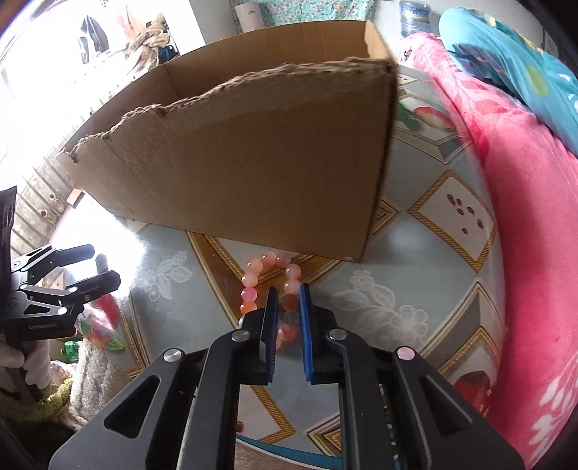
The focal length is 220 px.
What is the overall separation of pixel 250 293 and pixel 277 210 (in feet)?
0.177

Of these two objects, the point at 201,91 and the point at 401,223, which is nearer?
the point at 401,223

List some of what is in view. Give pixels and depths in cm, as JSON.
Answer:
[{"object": "tablecloth", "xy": [394, 282], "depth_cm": 11.9}]

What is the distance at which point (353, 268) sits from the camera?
0.131m

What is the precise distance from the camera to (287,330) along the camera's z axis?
11.6cm

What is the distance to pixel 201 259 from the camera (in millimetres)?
157

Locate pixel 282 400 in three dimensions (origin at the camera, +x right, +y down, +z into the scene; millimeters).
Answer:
(-2, 88, 99)

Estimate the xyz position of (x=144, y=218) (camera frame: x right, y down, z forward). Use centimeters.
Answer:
(-13.5, -2.0, 18.0)

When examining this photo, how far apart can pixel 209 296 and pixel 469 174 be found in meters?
0.235

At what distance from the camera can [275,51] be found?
19.2 cm

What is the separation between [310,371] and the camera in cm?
6.7

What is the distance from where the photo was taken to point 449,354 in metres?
0.084

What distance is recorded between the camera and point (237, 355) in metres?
0.069

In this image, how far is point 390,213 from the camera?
0.467ft

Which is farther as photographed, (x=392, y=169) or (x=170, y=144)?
(x=392, y=169)

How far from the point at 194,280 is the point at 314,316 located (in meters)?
0.097

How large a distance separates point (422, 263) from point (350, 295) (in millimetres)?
50

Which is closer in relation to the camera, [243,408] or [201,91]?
[243,408]
